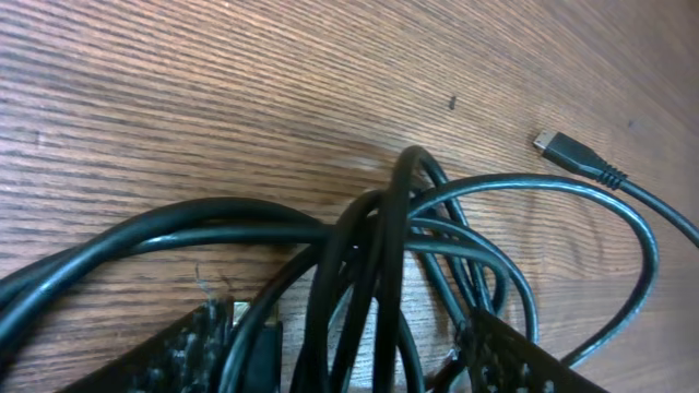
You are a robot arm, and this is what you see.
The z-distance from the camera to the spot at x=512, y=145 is 0.18 m.
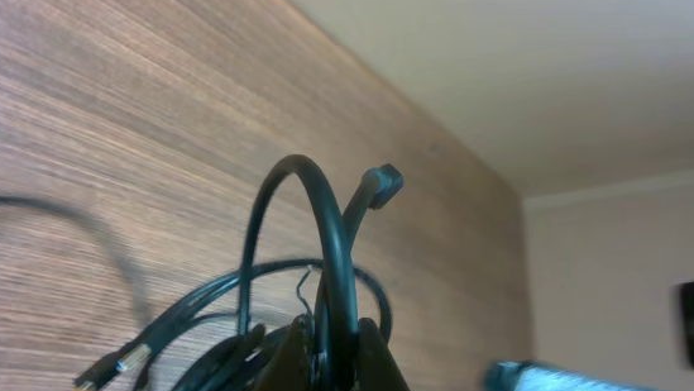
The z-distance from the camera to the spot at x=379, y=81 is 0.57 m.
